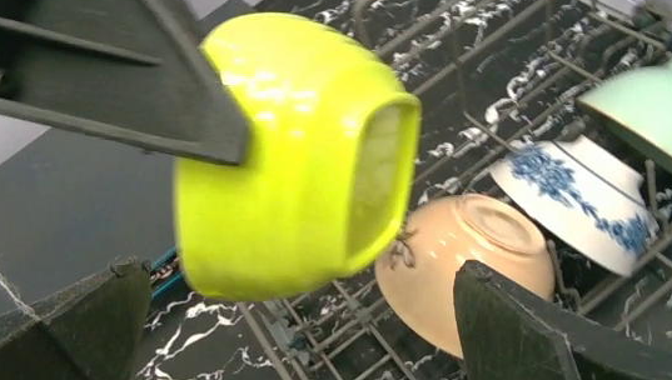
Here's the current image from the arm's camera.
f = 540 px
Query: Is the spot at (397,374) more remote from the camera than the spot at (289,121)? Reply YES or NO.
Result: YES.
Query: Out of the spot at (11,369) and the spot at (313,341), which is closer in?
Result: The spot at (11,369).
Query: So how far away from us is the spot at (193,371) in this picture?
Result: About 48.1 cm.
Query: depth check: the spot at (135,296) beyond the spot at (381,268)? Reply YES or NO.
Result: NO.
